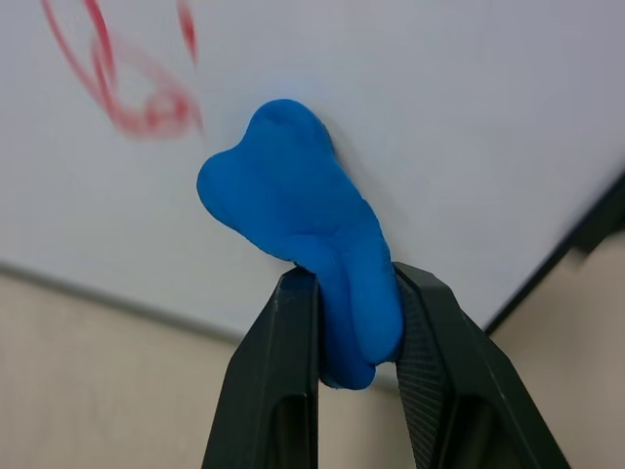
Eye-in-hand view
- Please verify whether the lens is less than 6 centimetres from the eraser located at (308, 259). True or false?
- false
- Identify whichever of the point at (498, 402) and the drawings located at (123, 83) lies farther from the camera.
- the drawings located at (123, 83)
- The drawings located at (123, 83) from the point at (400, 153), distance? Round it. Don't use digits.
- nine centimetres
